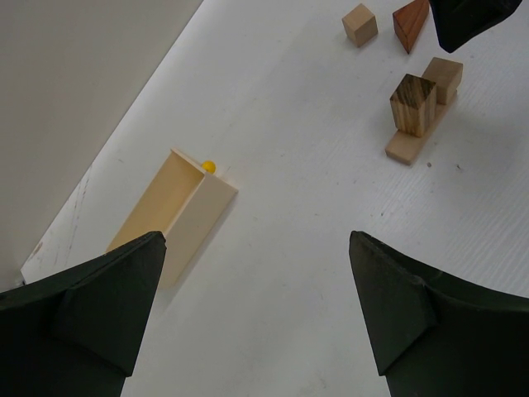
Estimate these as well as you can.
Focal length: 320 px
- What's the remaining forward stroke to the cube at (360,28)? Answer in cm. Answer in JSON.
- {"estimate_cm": 32.9}
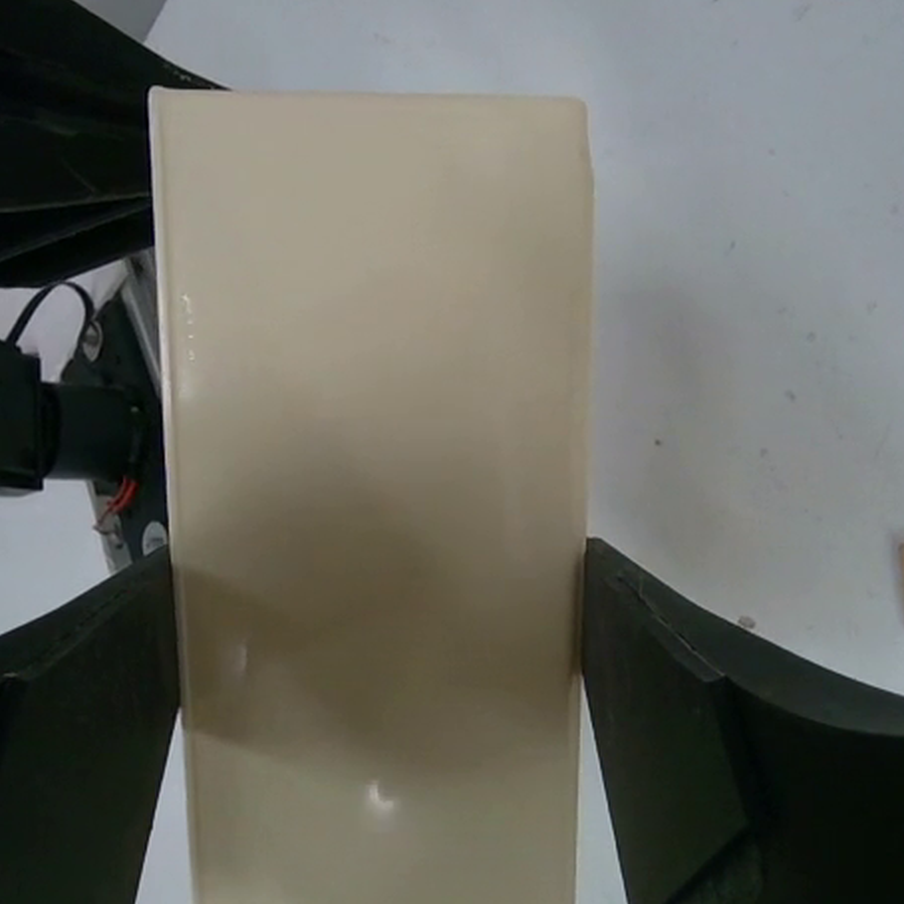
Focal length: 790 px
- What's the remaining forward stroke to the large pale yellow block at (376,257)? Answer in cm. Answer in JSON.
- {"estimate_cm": 2.7}
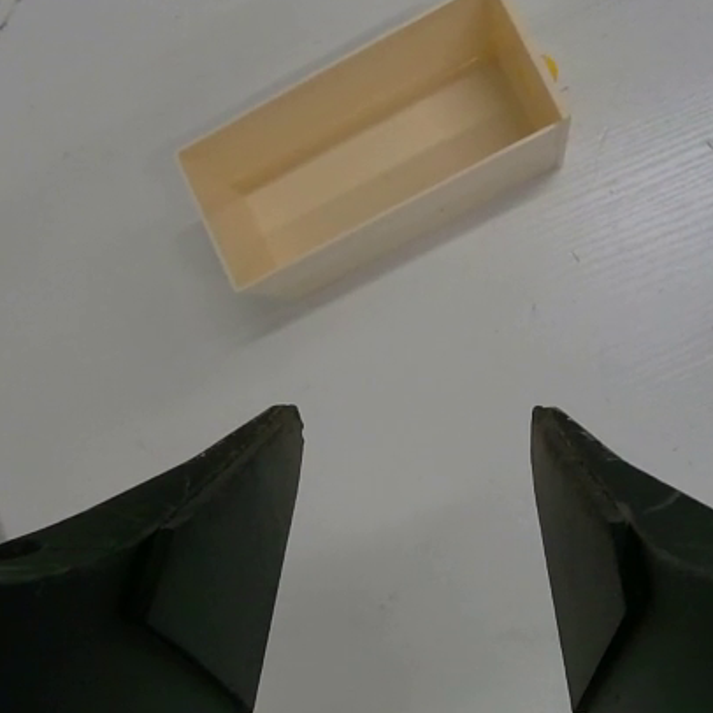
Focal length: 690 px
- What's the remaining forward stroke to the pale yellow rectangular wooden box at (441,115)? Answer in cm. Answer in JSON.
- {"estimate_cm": 24.7}
